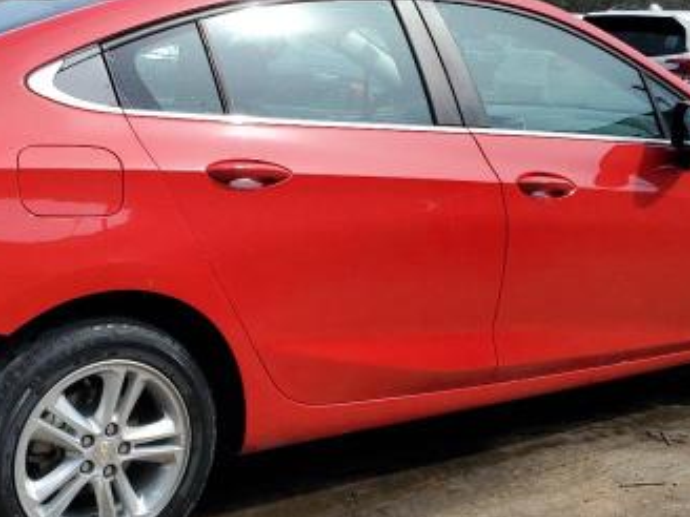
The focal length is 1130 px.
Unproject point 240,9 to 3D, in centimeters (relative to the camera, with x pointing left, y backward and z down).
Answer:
(32, -339, -75)

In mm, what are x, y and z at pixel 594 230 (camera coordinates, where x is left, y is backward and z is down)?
(-861, -4015, -99)

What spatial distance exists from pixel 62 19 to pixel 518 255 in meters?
1.67

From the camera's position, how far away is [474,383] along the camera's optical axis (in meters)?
3.84

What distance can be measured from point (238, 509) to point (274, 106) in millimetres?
1290

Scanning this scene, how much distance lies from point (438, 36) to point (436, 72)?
0.15 meters

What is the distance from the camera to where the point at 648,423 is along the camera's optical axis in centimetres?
463

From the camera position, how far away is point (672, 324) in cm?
445

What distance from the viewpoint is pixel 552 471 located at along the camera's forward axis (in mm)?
4048

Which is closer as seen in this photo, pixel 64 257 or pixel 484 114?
pixel 64 257

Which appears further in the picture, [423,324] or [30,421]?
[423,324]

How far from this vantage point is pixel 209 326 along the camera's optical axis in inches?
125

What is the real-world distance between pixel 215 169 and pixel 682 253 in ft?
6.77

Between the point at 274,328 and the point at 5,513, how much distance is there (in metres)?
0.92

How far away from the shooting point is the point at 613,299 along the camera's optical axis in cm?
417

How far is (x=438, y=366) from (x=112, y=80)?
1419 millimetres

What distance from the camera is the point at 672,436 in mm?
4490

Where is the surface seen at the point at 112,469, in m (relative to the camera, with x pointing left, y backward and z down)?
(0.64, -3.05, 0.58)

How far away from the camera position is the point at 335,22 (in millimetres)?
3600

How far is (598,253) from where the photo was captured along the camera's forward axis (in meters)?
4.05

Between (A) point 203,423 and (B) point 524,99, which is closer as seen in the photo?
(A) point 203,423
